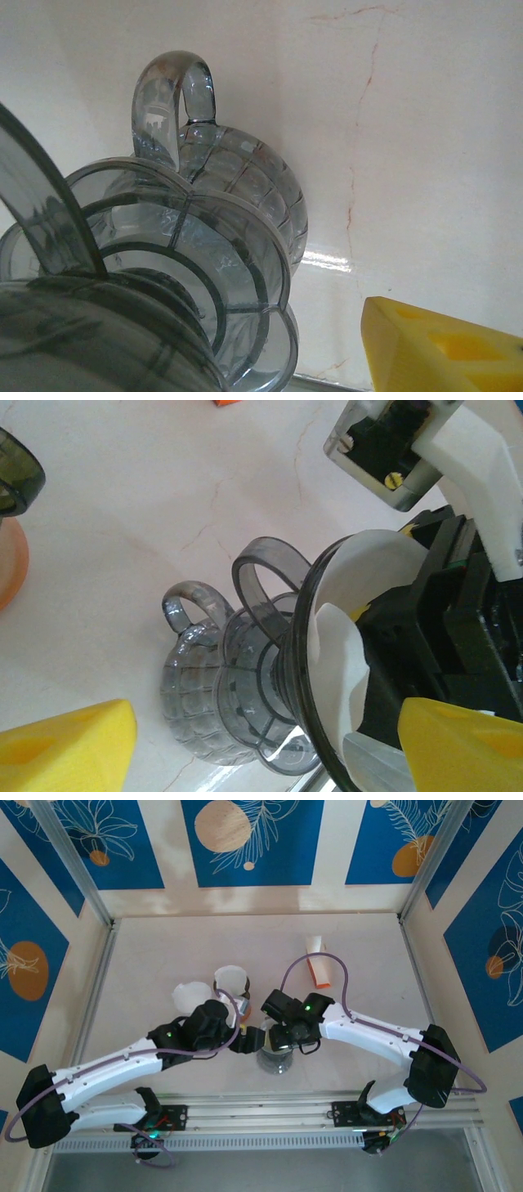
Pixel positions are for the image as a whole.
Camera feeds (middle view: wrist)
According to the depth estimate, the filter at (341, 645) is 0.099 meters from the camera.
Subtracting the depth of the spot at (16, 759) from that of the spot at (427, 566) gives 0.049 meters.
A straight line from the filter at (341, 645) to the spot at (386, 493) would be 0.054 meters long.
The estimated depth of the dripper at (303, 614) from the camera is 0.101 meters.
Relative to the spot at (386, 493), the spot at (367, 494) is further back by 0.330 meters.
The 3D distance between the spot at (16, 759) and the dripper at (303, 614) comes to 0.077 meters.
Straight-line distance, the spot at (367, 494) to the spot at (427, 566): 0.362 meters.
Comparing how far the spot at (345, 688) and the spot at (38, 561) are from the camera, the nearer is the spot at (345, 688).
